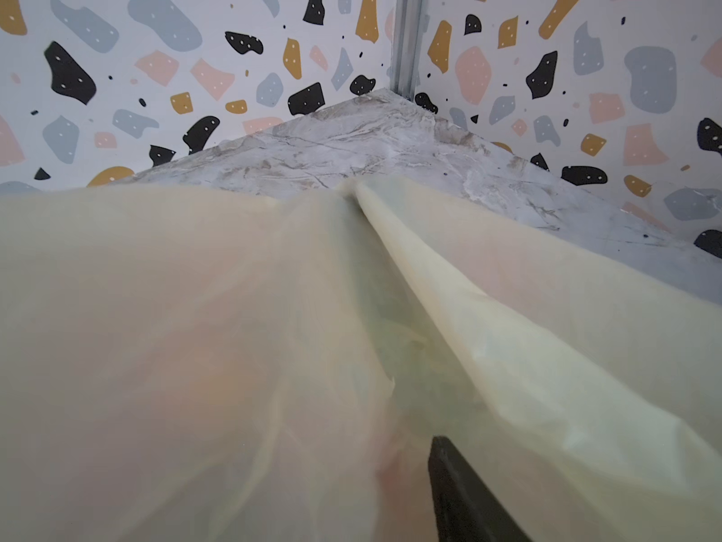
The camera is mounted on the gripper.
Q: State how much farther from the camera pixel column 177, row 30 is than pixel column 255, row 520.
A: Pixel column 177, row 30 sits 23.1 cm further back.
Q: State how much farther from the camera pixel column 405, row 69 is than pixel column 324, row 35.
A: Pixel column 405, row 69 sits 6.6 cm further back.
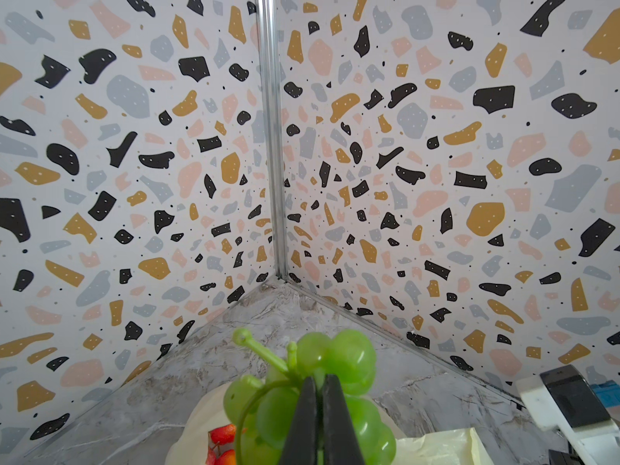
Q: State how much farther from the camera pixel column 429, row 289 is than pixel column 562, row 184.
A: Pixel column 429, row 289 sits 18.1 cm further back.
